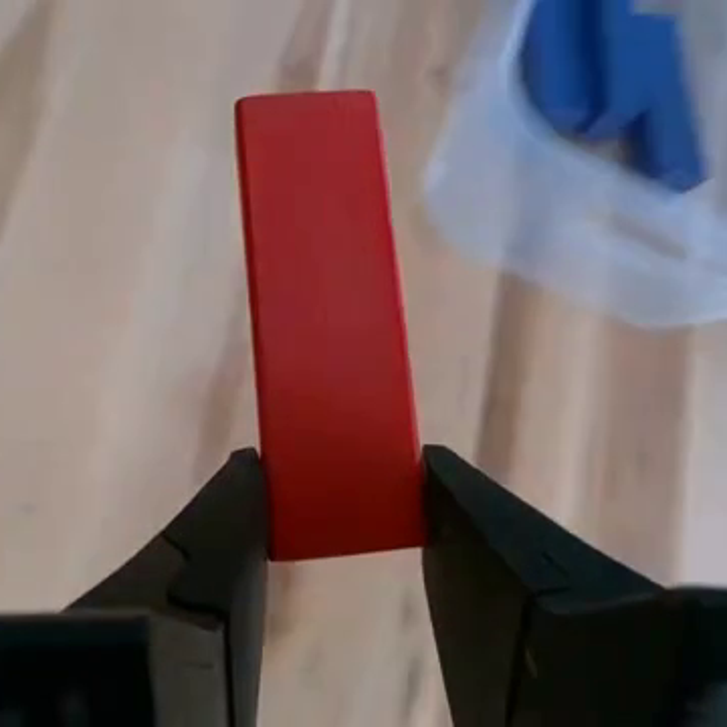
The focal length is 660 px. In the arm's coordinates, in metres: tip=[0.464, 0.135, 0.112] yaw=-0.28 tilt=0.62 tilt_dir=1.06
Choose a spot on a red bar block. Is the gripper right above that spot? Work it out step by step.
Red bar block: pixel (320, 263)
Going straight down, the gripper lands at: (339, 477)
Error right in the image ≈ -0.006 m
Error up in the image ≈ 0.033 m
Image right, in the arm's axes = (cos(yaw), sin(yaw)) = (cos(-0.28), sin(-0.28)) = (0.961, -0.276)
Image up, in the arm's axes = (-sin(yaw), cos(yaw)) = (0.276, 0.961)
Move = error right × image right + error up × image up = -0.006 × (0.961, -0.276) + 0.033 × (0.276, 0.961) = (0.003, 0.033) m
Goal = tip + move = (0.464, 0.135) + (0.003, 0.033) = (0.467, 0.168) m
Distance to move = √(0.003² + 0.033²) = 0.033 m
Lined up (within 0.02 m)? 0.033 ≥ 0.02, so no
